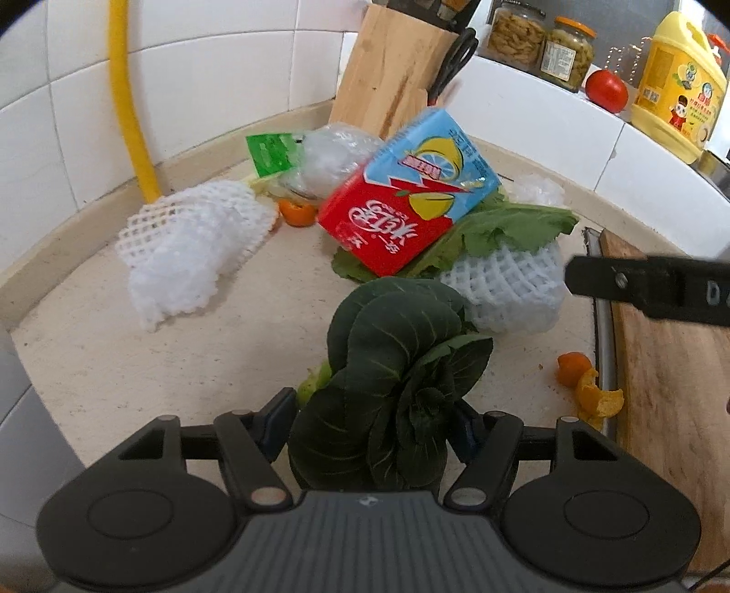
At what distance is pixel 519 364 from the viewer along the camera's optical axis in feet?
0.733

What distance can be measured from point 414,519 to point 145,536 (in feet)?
0.163

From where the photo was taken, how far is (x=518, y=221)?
0.582 feet

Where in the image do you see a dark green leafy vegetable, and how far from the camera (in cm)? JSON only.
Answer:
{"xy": [393, 365], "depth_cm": 8.8}

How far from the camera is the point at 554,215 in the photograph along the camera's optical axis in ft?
0.576

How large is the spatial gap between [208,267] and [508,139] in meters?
0.458

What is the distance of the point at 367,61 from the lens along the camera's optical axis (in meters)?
0.342

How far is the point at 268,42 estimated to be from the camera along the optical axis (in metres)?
0.307

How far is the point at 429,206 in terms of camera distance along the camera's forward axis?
208 millimetres

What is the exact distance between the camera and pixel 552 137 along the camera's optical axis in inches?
15.48

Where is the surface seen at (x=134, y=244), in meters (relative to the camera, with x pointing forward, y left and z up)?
(0.219, 0.184, 0.055)

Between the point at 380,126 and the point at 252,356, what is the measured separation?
344 mm

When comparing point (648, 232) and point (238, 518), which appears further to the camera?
point (648, 232)

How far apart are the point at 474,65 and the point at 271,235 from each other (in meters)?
0.391

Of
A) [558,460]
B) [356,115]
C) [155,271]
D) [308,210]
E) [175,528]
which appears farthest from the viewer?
[356,115]

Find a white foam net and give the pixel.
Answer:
[511, 287]

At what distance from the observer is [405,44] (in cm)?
30.1

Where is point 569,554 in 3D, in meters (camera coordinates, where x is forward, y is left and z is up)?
(0.039, -0.035, -0.041)

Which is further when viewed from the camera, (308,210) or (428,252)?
(308,210)
